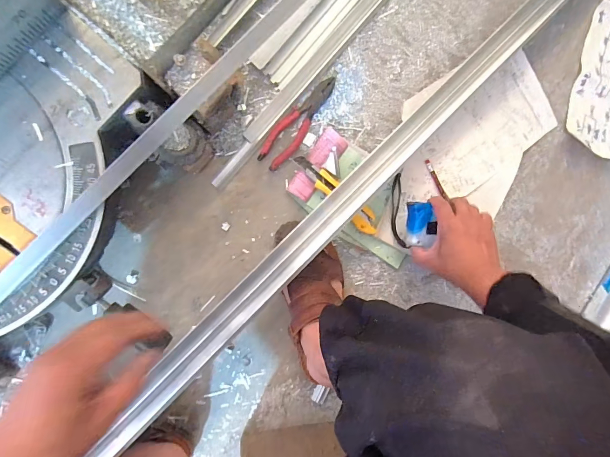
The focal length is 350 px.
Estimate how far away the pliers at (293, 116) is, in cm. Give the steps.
Edges: (326, 78), (260, 160)
True size parallel to the image plane ≈ 16.8 cm
Size in the image = √((326 − 260)² + (160 − 78)²) = 105 px
Distance = focal length × true size ÷ size in the image = 350 × 16.8 ÷ 105 = 56.0 cm
